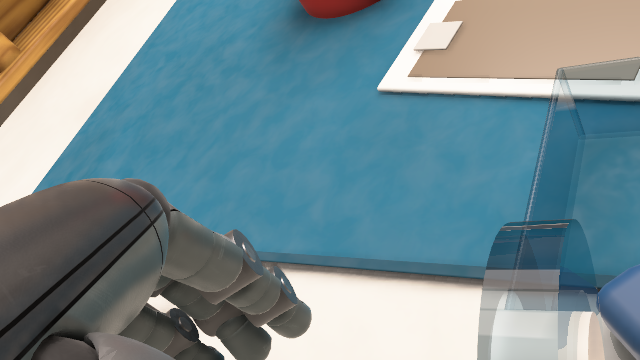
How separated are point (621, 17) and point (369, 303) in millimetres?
386

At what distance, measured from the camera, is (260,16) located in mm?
1082

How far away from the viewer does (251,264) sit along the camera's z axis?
0.619ft

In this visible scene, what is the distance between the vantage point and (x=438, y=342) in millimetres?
483

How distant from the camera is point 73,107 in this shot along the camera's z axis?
133.2cm

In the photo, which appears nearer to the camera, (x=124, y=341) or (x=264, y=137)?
(x=124, y=341)

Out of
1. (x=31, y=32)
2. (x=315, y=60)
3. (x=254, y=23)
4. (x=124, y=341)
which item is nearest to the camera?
(x=124, y=341)

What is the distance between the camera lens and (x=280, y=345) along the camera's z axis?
0.569m

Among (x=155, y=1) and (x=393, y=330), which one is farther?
(x=155, y=1)

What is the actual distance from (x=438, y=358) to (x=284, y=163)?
0.351 metres

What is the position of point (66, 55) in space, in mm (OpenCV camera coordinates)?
(-728, -357, 1643)

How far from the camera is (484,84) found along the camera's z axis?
2.065 feet

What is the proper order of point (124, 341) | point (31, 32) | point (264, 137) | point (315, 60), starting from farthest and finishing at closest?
point (31, 32) > point (315, 60) > point (264, 137) > point (124, 341)

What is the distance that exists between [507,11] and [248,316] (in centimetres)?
59.3

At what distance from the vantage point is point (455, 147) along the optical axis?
60.4 cm

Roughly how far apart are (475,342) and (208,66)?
764 mm

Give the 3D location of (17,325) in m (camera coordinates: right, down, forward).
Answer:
(-0.041, 0.020, 0.078)

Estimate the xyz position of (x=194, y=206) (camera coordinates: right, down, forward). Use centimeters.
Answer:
(-17.4, 3.7, 79.2)

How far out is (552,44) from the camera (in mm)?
610

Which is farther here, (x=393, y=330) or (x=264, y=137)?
(x=264, y=137)

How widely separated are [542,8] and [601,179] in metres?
0.257

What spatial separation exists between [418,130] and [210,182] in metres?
0.316

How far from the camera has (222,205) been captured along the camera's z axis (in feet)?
2.488
